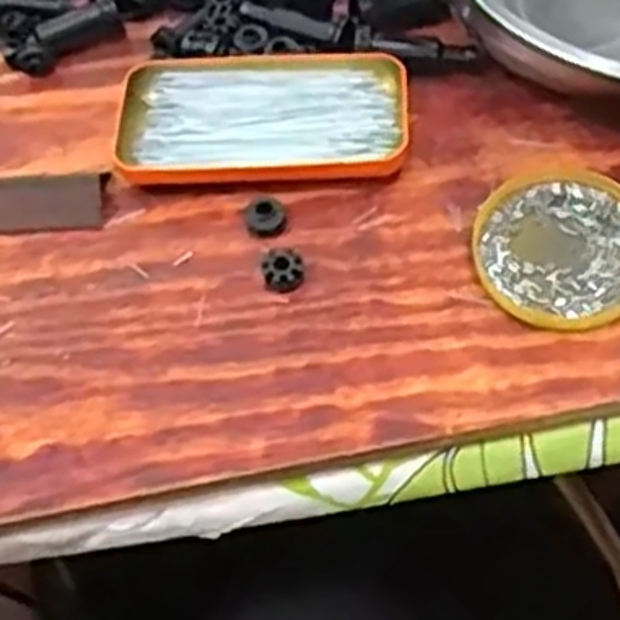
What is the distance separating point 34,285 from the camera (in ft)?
1.663

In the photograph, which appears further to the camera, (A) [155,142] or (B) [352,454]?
(A) [155,142]

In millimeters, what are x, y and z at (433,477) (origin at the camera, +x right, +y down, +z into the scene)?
(55, 74, 465)

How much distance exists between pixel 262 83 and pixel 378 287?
5.15 inches

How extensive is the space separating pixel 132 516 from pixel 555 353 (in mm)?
197

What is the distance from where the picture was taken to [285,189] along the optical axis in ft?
1.694

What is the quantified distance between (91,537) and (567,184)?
27.3cm

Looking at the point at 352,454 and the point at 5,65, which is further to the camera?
the point at 5,65

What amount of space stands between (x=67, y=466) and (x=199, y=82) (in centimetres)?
21.4

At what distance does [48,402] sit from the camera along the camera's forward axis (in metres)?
0.469

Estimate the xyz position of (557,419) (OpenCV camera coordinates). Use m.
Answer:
(0.107, 0.047, 0.450)

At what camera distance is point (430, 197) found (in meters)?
0.514

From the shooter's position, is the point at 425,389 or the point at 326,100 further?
the point at 326,100

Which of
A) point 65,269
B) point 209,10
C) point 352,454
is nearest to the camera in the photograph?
point 352,454

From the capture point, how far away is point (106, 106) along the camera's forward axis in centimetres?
55.9

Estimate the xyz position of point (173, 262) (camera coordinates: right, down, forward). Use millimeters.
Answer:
(-65, -23, 507)

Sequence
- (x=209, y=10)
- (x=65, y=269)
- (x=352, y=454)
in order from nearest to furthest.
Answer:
(x=352, y=454), (x=65, y=269), (x=209, y=10)

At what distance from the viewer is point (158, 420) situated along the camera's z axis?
46.1 cm

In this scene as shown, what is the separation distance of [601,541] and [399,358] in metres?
0.566

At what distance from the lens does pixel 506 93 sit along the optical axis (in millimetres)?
546

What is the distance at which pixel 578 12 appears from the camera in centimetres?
56.9

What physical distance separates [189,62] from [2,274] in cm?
14.7

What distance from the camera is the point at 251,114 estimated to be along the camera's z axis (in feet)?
1.745
